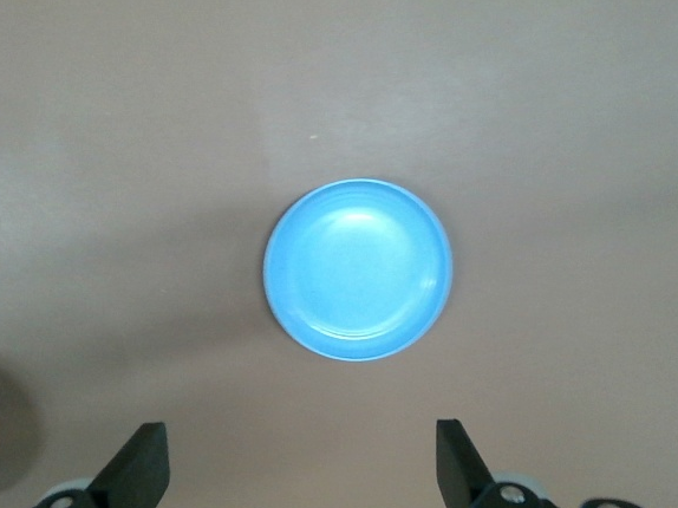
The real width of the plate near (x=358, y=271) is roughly 20.1 centimeters.
